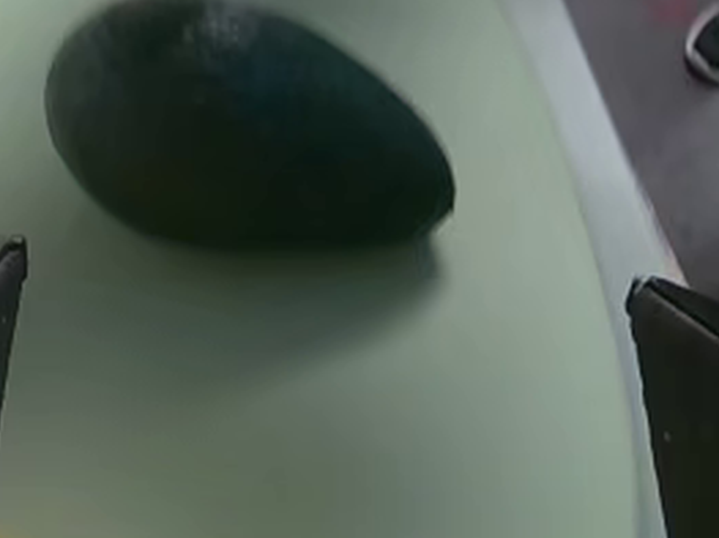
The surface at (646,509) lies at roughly 23.2 centimeters from the camera.
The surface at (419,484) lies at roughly 23.7 centimeters from the camera.
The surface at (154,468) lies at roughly 23.7 centimeters from the camera.
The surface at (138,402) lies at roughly 24.6 centimeters from the camera.
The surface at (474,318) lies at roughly 26.0 centimeters from the camera.
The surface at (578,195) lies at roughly 28.1 centimeters from the camera.
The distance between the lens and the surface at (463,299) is 26.3 centimeters.
